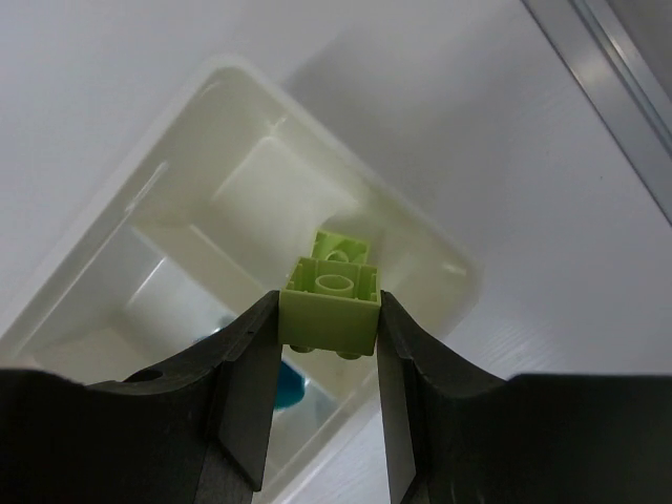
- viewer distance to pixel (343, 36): 24 cm.
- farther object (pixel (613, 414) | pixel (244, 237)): Pixel (244, 237).
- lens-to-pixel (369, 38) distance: 24 cm.
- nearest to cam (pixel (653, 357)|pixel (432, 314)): Pixel (432, 314).
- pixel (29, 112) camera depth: 25 cm.
